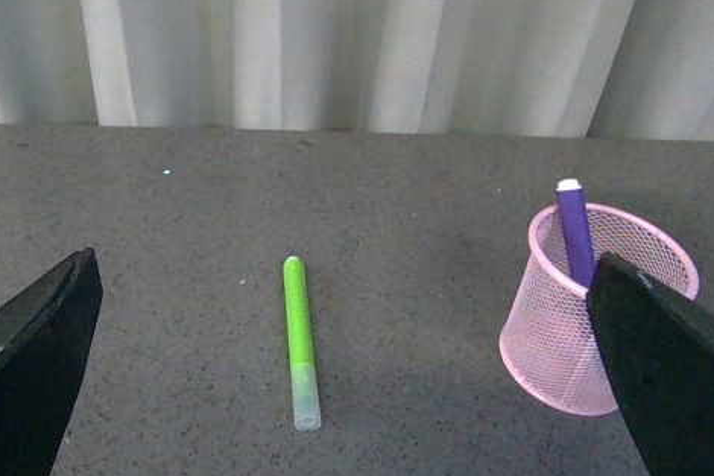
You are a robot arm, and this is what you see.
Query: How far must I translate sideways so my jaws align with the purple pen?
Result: 7 inches right
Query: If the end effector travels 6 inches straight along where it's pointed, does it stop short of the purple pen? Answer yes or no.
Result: Yes
